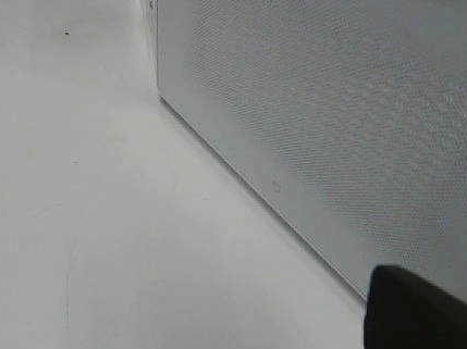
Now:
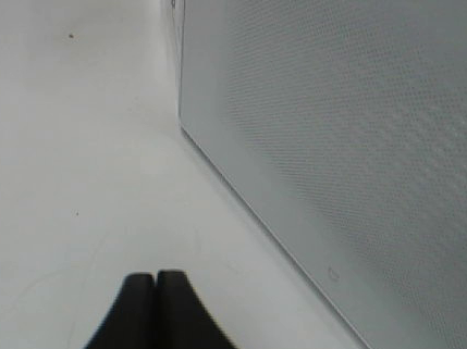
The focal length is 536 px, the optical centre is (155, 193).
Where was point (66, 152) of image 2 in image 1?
[65, 120]
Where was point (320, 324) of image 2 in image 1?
[271, 233]
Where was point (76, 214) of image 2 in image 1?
[75, 164]
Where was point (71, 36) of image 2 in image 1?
[66, 34]
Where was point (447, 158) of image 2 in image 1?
[335, 65]
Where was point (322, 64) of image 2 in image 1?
[254, 16]
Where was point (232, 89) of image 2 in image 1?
[195, 53]
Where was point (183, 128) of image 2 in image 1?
[161, 96]
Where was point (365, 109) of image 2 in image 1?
[283, 43]
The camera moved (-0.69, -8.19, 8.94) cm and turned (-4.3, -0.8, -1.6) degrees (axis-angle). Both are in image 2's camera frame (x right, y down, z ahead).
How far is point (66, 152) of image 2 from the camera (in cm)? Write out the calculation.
Same point in image 1: (65, 120)
Lens distortion: small
Without the rotation = (65, 120) rotated by (4.3, 0.8, 1.6) degrees = (74, 76)
Disparity in y = 76 − 152 = -76 px
Pixels from centre = 76 − 193 = -117 px
Depth = (focal length × move down − pixels from centre × move ahead) ÷ disparity = (536 × (-8.19) − (-117) × 8.94) ÷ (-76) = (-4389.84 − (-1045.98)) ÷ (-76) = -3343.86 ÷ (-76) = 44.0 cm
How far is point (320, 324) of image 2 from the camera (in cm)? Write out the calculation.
Same point in image 1: (271, 233)
Lens distortion: small
Without the rotation = (271, 233) rotated by (4.3, 0.8, 1.6) degrees = (278, 196)
Disparity in y = 196 − 324 = -128 px
Pixels from centre = 196 − 193 = 3 px
Depth = (focal length × move down − pixels from centre × move ahead) ÷ disparity = (536 × (-8.19) − 3 × 8.94) ÷ (-128) = (-4389.84 − 26.82) ÷ (-128) = -4416.66 ÷ (-128) = 34.5 cm
